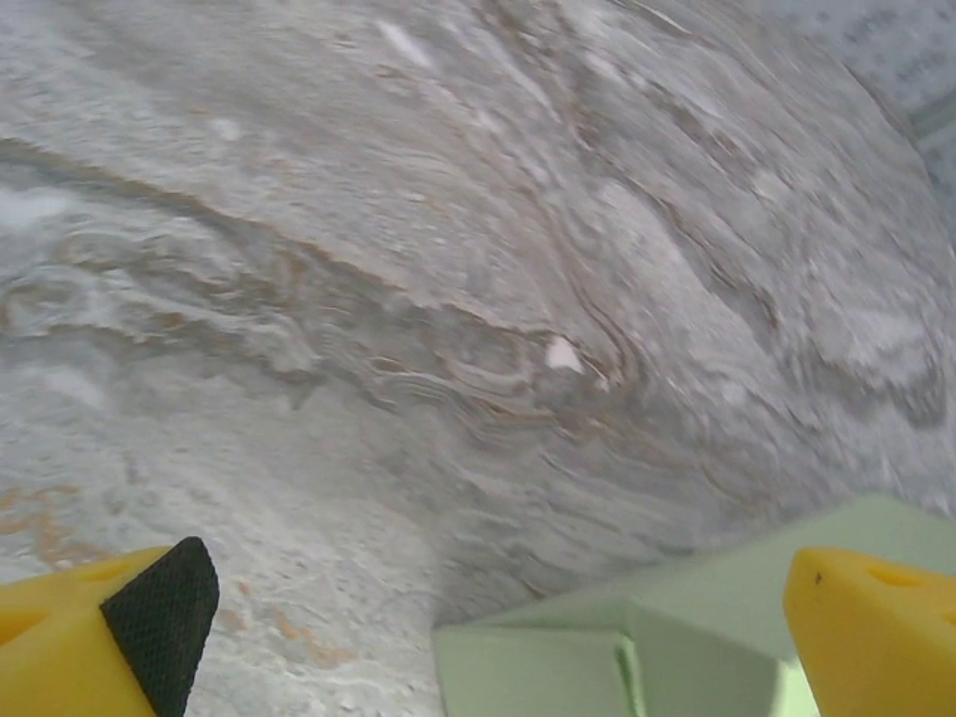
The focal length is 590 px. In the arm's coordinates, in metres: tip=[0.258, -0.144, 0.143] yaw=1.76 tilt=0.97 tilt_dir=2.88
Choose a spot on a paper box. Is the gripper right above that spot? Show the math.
Paper box: at (657, 650)
Where the gripper would land: (284, 591)
Gap right in the image: about 0.057 m
Gap up in the image: about -0.014 m
Image right, in the arm's axes = (cos(yaw), sin(yaw)) = (cos(1.76), sin(1.76)) = (-0.188, 0.982)
Image up, in the arm's axes = (-sin(yaw), cos(yaw)) = (-0.982, -0.188)
Move = gap right * image right + gap up * image up = 0.057 * (-0.188, 0.982) + (-0.014) * (-0.982, -0.188) = (0.003, 0.059) m
New position = tip + move = (0.258, -0.144) + (0.003, 0.059) = (0.261, -0.085) m
Distance to move = sqrt(0.003^2 + 0.059^2) = 0.059 m
Lined up (within 0.02 m)? 0.059 >= 0.02, so no
